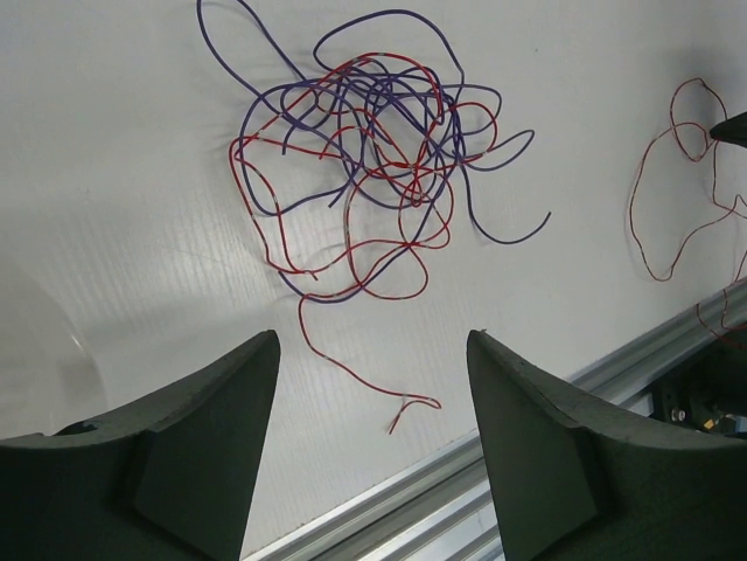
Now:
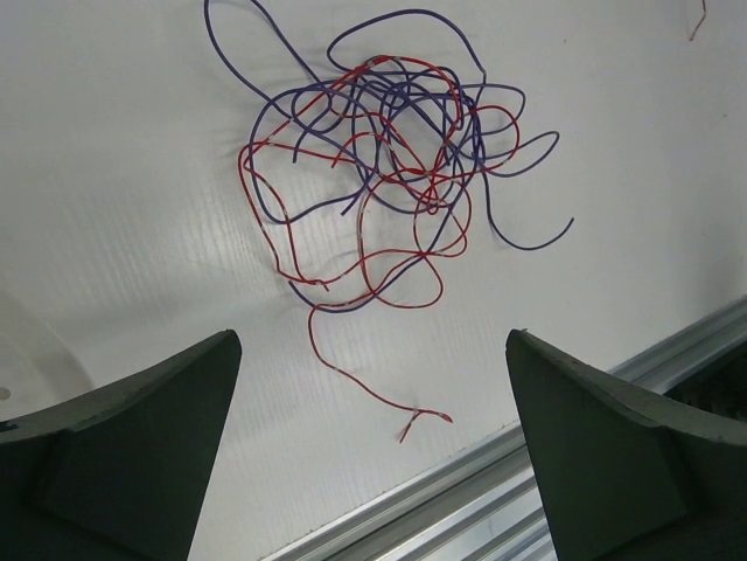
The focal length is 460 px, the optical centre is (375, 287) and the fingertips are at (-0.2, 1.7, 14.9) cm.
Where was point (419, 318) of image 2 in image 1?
[405, 309]
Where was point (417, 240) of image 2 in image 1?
[402, 231]
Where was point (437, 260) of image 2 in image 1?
[421, 251]
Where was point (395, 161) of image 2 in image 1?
[379, 156]
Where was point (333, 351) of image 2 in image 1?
[322, 341]
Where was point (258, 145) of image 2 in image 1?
[248, 139]
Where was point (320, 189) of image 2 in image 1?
[308, 184]
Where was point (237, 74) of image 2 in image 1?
[229, 70]
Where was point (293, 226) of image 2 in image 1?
[283, 217]
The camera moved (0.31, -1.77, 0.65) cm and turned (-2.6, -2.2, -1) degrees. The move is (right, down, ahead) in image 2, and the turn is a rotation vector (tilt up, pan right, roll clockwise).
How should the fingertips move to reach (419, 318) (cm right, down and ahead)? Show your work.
Same point in image 1: (405, 309)
Lens distortion: small
Corrected for the turn = (405, 309) rotated by (2.6, 2.2, 1) degrees = (423, 289)
Shift in y = 289 - 318 = -29 px
Pixels from centre = 289 - 287 = 2 px
Depth = (focal length * move down - pixels from centre * move ahead) / shift = (460 * (-1.77) - 2 * 0.65) / (-29) = (-814.2 - 1.3) / (-29) = -815.5 / (-29) = 28.1 cm
Right of the camera = (x - centre x) * depth / focal length = (419 - 375) * 28.1 / 460 = 2.7 cm
Down from the camera = (y - centre y) * depth / focal length = (318 - 287) * 28.1 / 460 = 1.9 cm
Offset = (right, down, depth) - fingertips = (2.7, 1.9, 28.1) - (-0.2, 1.7, 14.9) = (2.9, 0.2, 13.2) cm
Would the fingertips close on that exact spot? no
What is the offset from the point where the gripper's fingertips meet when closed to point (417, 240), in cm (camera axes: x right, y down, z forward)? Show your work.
Same point in image 1: (402, 231)
Lens distortion: small
Corrected for the turn = (402, 231) rotated by (2.6, 2.2, 1) degrees = (421, 210)
Shift in y = 210 - 240 = -30 px
Pixels from centre = 210 - 287 = -77 px
Depth = (focal length * move down - pixels from centre * move ahead) / shift = (460 * (-1.77) - (-77) * 0.65) / (-30) = (-814.2 - (-50.05)) / (-30) = -764.15 / (-30) = 25.5 cm
Right of the camera = (x - centre x) * depth / focal length = (417 - 375) * 25.5 / 460 = 2.3 cm
Down from the camera = (y - centre y) * depth / focal length = (240 - 287) * 25.5 / 460 = -2.6 cm
Offset = (right, down, depth) - fingertips = (2.3, -2.6, 25.5) - (-0.2, 1.7, 14.9) = (2.5, -4.3, 10.6) cm
Would the fingertips close on that exact spot? no
